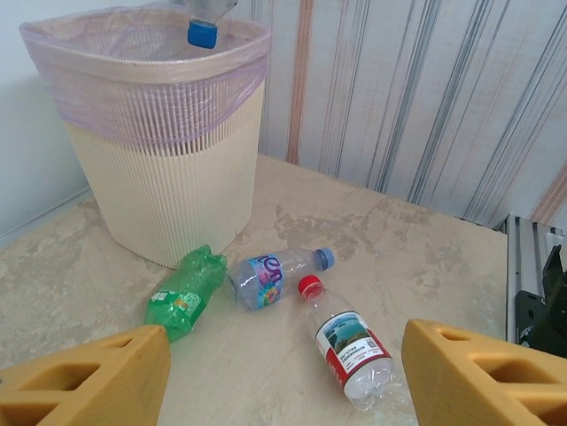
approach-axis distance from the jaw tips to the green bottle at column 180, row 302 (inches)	9.7
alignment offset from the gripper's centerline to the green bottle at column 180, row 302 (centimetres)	left 11.9; down 20.1
